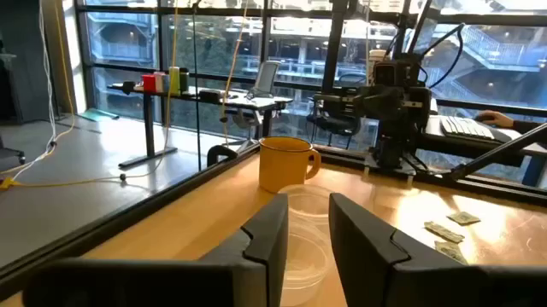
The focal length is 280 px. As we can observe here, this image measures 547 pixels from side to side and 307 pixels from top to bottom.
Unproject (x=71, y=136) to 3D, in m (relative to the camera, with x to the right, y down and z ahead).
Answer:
(-2.345, -0.222, 3.139)

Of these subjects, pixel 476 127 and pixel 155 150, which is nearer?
pixel 476 127

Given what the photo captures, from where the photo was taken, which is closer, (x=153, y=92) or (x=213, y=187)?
(x=213, y=187)

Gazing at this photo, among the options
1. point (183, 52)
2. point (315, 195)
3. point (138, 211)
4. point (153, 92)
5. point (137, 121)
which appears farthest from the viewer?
point (137, 121)

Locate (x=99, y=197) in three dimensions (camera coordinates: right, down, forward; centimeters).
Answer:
(-128.3, 30.1, 199.7)

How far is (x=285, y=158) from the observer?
531 mm

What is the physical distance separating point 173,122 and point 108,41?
1.433 m

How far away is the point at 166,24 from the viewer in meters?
3.372

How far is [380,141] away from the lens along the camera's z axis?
0.714 m

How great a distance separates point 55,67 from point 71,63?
18.4 cm

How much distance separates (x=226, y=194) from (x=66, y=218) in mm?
1727

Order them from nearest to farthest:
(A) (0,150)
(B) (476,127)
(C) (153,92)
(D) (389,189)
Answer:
(D) (389,189) → (B) (476,127) → (C) (153,92) → (A) (0,150)

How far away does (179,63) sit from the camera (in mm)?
3438

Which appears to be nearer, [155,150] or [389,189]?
[389,189]

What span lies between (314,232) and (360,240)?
297 millimetres

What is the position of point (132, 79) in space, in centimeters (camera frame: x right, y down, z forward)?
(-194.6, -103.7, 371.8)

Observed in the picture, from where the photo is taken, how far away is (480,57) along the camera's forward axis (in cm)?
262.5

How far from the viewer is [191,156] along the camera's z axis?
291.4 cm

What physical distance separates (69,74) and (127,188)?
2.574 metres

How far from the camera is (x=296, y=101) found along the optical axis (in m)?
3.218

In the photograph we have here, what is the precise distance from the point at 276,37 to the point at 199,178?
287.3 cm

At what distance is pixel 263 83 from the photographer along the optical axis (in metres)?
2.615

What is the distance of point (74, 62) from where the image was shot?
369.4 cm
